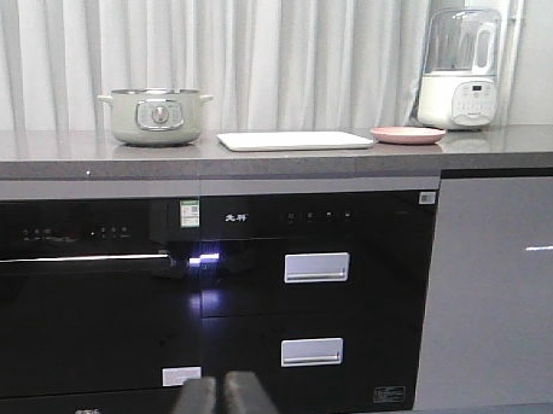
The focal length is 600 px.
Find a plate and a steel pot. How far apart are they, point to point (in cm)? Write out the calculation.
Plate: at (400, 135), depth ≈ 156.1 cm
Steel pot: at (150, 117), depth ≈ 148.3 cm
Offset in the image plane ≈ 64.2 cm
Depth offset = 156.1 - 148.3 = 7.8 cm
Total distance = sqrt(offset in the image plane^2 + depth offset^2) = sqrt(64.2^2 + 7.8^2) = 64.7 cm
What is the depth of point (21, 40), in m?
1.828
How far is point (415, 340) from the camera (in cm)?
159.6
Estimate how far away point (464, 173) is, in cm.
145.7
